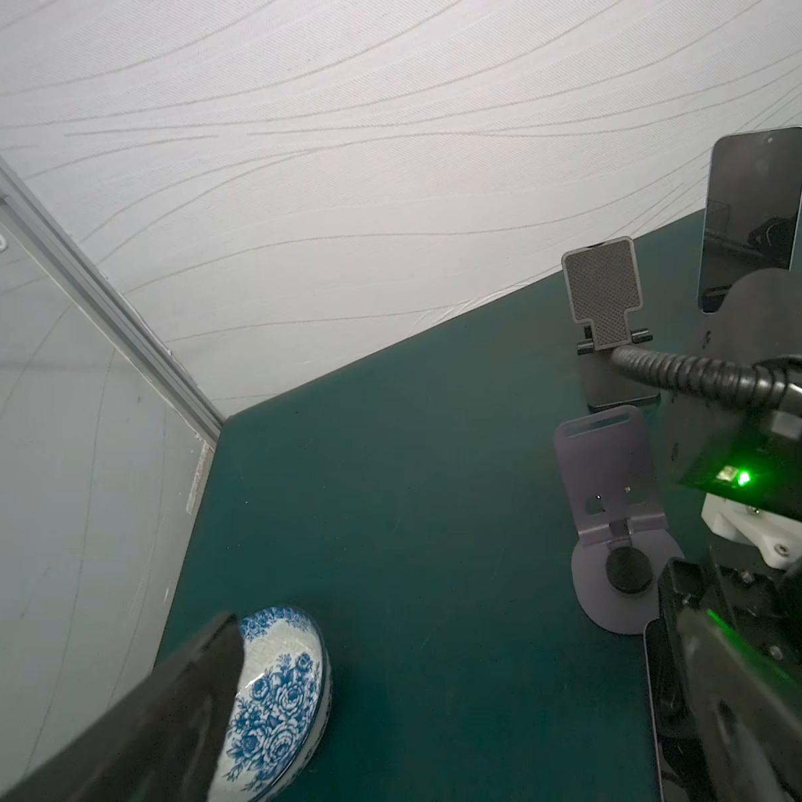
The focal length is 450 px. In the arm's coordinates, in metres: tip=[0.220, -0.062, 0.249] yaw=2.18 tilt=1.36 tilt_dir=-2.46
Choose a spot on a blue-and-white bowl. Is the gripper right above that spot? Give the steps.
Blue-and-white bowl: pixel (283, 686)
Going straight down, the gripper lands: below the image
Gap right in the image ≈ -0.224 m
Gap up in the image ≈ 0.093 m
Image right, in the arm's axes = (cos(yaw), sin(yaw)) = (cos(2.18), sin(2.18)) = (-0.572, 0.820)
Image up, in the arm's axes = (-sin(yaw), cos(yaw)) = (-0.820, -0.572)
Move = gap right × image right + gap up × image up = -0.224 × (-0.572, 0.820) + 0.093 × (-0.820, -0.572) = (0.052, -0.237) m
New position = tip + move = (0.220, -0.062) + (0.052, -0.237) = (0.272, -0.299) m
Length of the move = √(0.052² + (-0.237)²) = 0.243 m
Lined up (within 0.02 m)? 0.243 ≥ 0.02, so no
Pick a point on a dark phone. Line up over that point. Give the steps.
Dark phone: pixel (760, 160)
Going straight down, the gripper lands: below the image
Gap right in the image ≈ 0.242 m
Gap up in the image ≈ 0.358 m
Image right, in the arm's axes = (cos(yaw), sin(yaw)) = (cos(2.18), sin(2.18)) = (-0.572, 0.820)
Image up, in the arm's axes = (-sin(yaw), cos(yaw)) = (-0.820, -0.572)
Move = gap right × image right + gap up × image up = 0.242 × (-0.572, 0.820) + 0.358 × (-0.820, -0.572) = (-0.432, -0.006) m
New position = tip + move = (0.220, -0.062) + (-0.432, -0.006) = (-0.212, -0.068) m
Length of the move = √((-0.432)² + (-0.006)²) = 0.432 m
Lined up before moving (within 0.02 m)? 0.432 ≥ 0.02, so no
